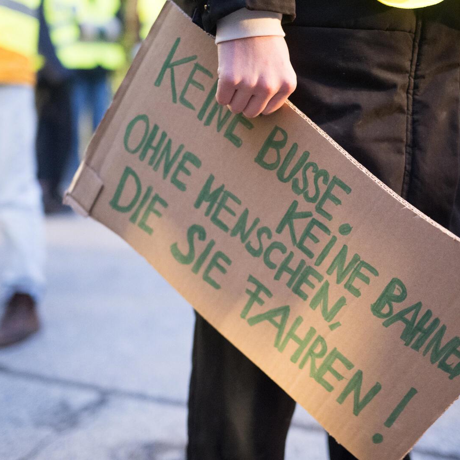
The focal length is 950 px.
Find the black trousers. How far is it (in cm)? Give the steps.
Position in the image: (53, 132)
Edge pixels: (53, 197), (54, 81)
Apparent span = √((54 - 53)² + (197 - 81)²) = 116 px
True span ≈ 53.3 cm
Distance = focal length · true span / apparent span = 950 · 53.3 / 116 = 436.5 cm
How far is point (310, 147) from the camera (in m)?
1.397
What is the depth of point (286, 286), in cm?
142.3
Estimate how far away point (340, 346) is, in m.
1.403
